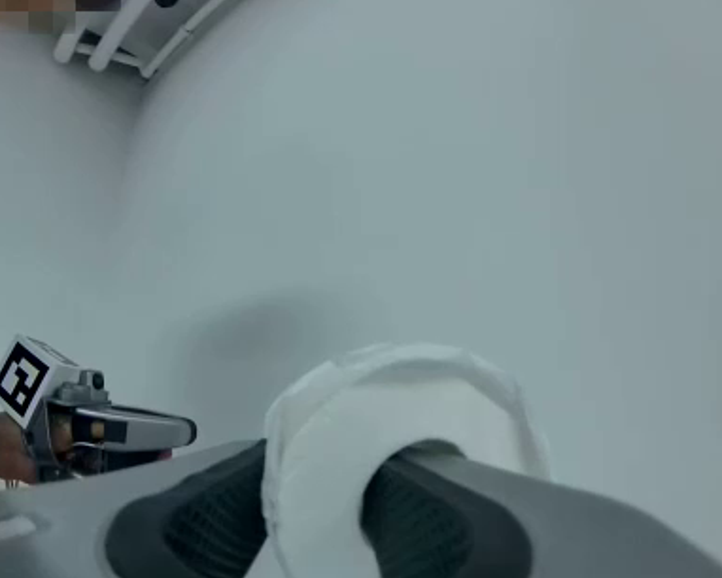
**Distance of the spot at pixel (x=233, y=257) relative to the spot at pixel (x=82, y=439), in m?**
0.444m

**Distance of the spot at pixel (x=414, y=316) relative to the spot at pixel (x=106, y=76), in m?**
2.011m

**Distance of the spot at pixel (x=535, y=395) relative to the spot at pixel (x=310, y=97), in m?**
0.674m

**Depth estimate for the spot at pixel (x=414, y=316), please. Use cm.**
38.8cm

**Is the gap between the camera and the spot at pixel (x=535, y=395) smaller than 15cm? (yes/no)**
no

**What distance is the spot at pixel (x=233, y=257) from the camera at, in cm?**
55.4cm

